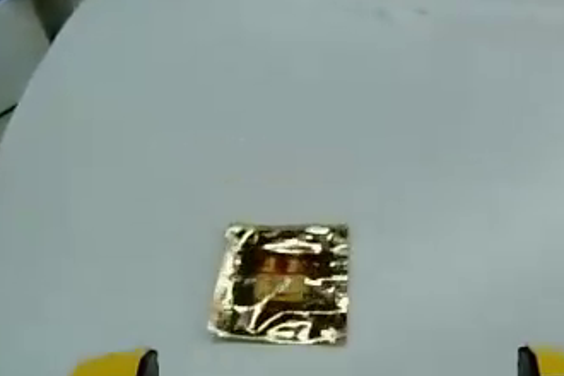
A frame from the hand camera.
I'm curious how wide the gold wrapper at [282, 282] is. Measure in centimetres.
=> Best guess: 6.3 centimetres.
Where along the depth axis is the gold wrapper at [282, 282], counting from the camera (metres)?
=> It's 0.169 metres away.
